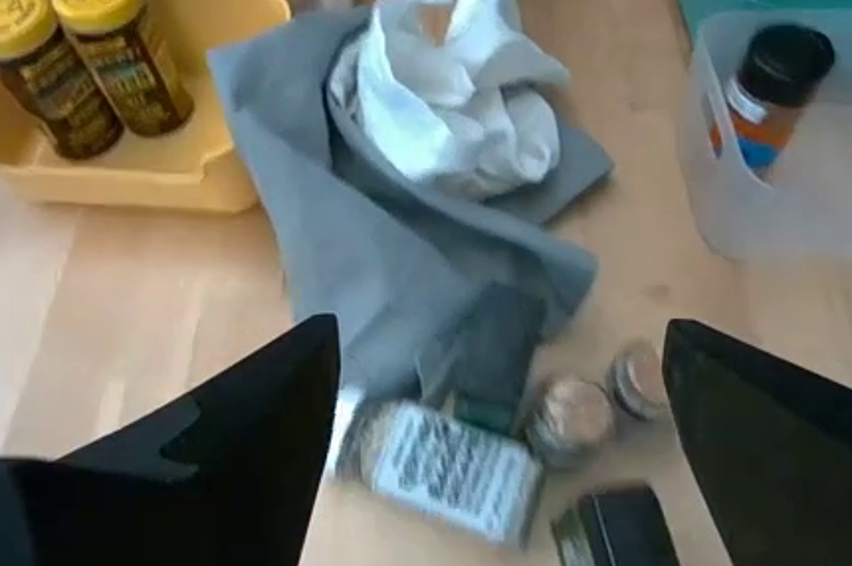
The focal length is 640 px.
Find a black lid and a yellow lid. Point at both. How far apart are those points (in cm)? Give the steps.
Black lid: pixel (789, 56), depth ≈ 33.6 cm
Yellow lid: pixel (6, 20), depth ≈ 36.2 cm
Difference in the image plane ≈ 43.2 cm
Depth difference = 36.2 - 33.6 = 2.6 cm
Distance = sqrt(difference in the image plane^2 + depth difference^2) = sqrt(43.2^2 + 2.6^2) = 43.3 cm
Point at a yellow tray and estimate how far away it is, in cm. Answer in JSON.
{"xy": [195, 181], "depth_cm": 37.4}
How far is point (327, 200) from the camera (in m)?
0.318
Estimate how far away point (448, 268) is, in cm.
33.1
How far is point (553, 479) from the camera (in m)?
0.333
